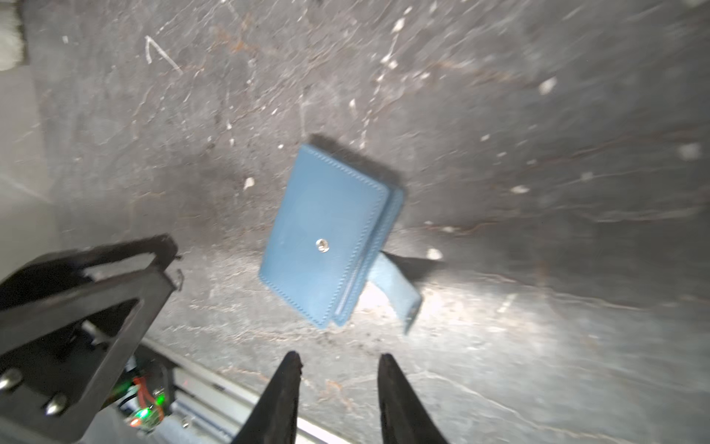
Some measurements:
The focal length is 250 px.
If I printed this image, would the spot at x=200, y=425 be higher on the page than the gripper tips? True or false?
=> False.
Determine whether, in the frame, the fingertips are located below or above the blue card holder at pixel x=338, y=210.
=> Below.
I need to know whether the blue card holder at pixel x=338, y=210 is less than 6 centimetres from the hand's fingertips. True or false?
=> False.
